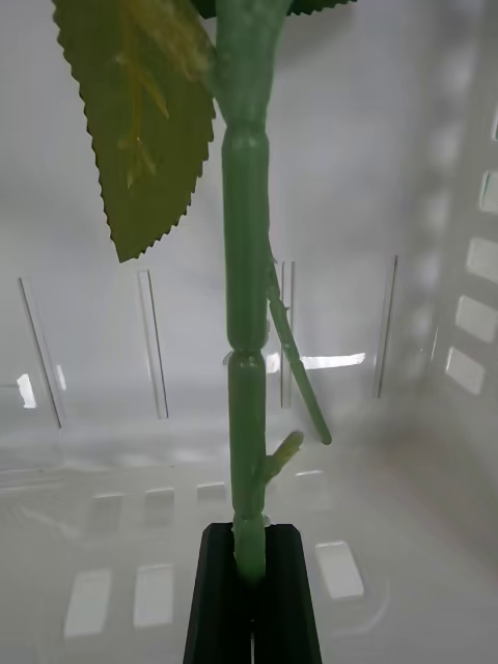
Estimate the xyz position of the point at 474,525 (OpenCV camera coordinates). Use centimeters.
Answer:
(9.7, 8.1, 17.0)

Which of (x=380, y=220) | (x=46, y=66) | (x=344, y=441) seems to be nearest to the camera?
(x=46, y=66)

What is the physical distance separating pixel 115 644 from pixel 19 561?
0.194ft

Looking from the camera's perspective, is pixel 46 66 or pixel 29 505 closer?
pixel 46 66

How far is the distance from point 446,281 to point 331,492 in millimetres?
112

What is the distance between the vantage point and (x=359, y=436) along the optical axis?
21.3 centimetres

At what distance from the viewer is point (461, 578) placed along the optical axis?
0.501 feet

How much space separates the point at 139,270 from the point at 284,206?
0.065 meters

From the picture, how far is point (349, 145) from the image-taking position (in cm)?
15.7

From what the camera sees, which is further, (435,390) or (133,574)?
(435,390)

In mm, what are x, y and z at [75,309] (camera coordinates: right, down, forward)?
(-72, -10, 174)

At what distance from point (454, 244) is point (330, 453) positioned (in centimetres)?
11.9

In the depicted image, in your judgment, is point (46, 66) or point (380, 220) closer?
point (46, 66)

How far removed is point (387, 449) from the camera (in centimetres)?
21.3

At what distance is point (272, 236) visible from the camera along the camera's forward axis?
0.171m

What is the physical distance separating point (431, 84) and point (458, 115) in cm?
1.7

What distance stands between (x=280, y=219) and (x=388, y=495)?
0.134 meters

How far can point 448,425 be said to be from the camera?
195 millimetres

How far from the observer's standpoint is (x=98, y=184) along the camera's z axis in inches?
6.08

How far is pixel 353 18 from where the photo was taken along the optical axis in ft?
0.465

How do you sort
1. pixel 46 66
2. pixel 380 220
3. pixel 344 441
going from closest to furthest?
pixel 46 66 → pixel 380 220 → pixel 344 441

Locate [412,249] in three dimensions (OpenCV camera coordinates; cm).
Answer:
(7.5, -3.7, 18.0)

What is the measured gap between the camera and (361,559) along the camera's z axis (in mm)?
162
